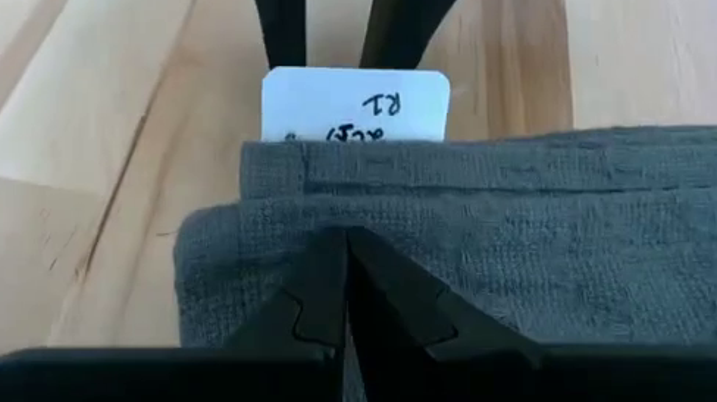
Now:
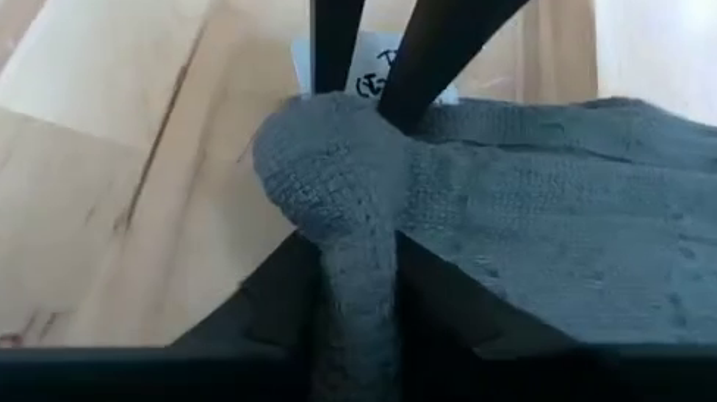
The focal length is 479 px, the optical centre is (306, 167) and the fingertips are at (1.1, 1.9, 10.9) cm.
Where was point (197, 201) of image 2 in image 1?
[151, 246]
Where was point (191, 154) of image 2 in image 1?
[147, 199]
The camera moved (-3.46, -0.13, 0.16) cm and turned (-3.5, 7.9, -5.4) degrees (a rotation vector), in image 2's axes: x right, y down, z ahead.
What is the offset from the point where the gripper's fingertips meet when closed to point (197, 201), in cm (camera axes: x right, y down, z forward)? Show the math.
In image 1: (151, 246)
Lens distortion: small
Corrected for the turn = (151, 246) rotated by (3.5, -7.9, 5.4) degrees = (70, 201)
Shift in x = 70 - 197 = -127 px
Pixels from centre = 70 - 306 = -236 px
Depth = (focal length * move right - pixels from centre * move ahead) / shift = (479 * (-3.46) - (-236) * 0.16) / (-127) = (-1657.34 - (-37.76)) / (-127) = -1619.58 / (-127) = 12.8 cm
Right of the camera = (x - centre x) * depth / focal length = (197 - 306) * 12.8 / 479 = -2.9 cm
Down from the camera = (y - centre y) * depth / focal length = (201 - 167) * 12.8 / 479 = 0.9 cm
Offset = (right, down, depth) - fingertips = (-2.9, 0.9, 12.8) - (1.1, 1.9, 10.9) = (-4.0, -1.0, 1.9) cm
Between the fingers? no
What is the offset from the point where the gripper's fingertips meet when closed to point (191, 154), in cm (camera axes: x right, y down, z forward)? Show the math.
In image 1: (147, 199)
Lens distortion: small
Corrected for the turn = (147, 199) rotated by (3.5, -7.9, 5.4) degrees = (69, 152)
Shift in x = 69 - 191 = -122 px
Pixels from centre = 69 - 306 = -237 px
Depth = (focal length * move right - pixels from centre * move ahead) / shift = (479 * (-3.46) - (-237) * 0.16) / (-122) = (-1657.34 - (-37.92)) / (-122) = -1619.42 / (-122) = 13.3 cm
Right of the camera = (x - centre x) * depth / focal length = (191 - 306) * 13.3 / 479 = -3.2 cm
Down from the camera = (y - centre y) * depth / focal length = (154 - 167) * 13.3 / 479 = -0.4 cm
Offset = (right, down, depth) - fingertips = (-3.2, -0.4, 13.3) - (1.1, 1.9, 10.9) = (-4.3, -2.3, 2.4) cm
Between the fingers? no
